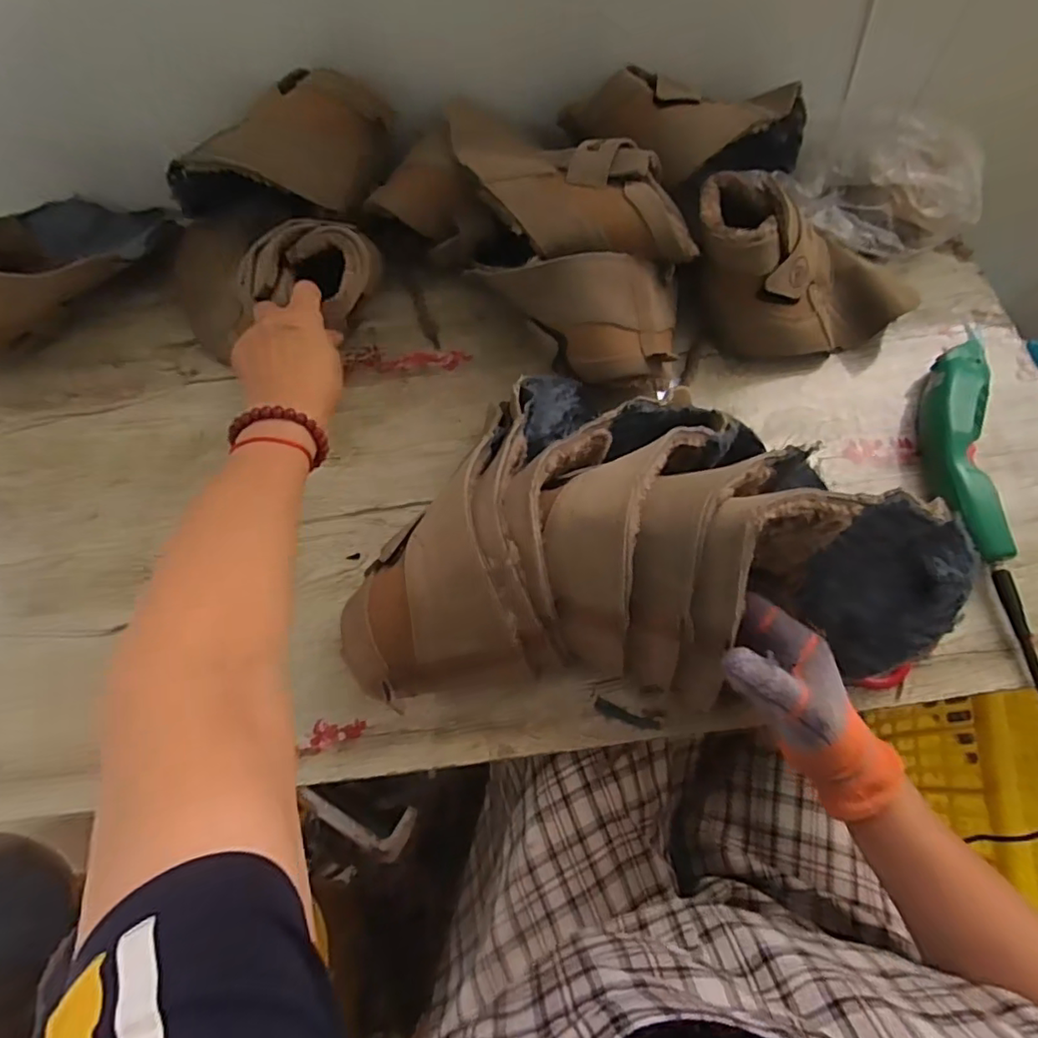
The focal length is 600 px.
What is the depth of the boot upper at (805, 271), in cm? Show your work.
Opposite edges: (698, 296), (918, 296)
Actual span across the view ~ 21.0 cm
Span in pixels = 918 - 698 = 220 px
Depth = focal length * actual span / span in pixels = 600 * 21.0 / 220 = 57.3 cm
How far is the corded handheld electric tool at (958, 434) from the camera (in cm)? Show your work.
Opposite edges: (961, 342), (994, 567)
Actual span across the view ~ 20.2 cm
Span in pixels = sqrt((994 - 961)**2 + (567 - 342)**2) = 227 px
Depth = focal length * actual span / span in pixels = 600 * 20.2 / 227 = 53.4 cm
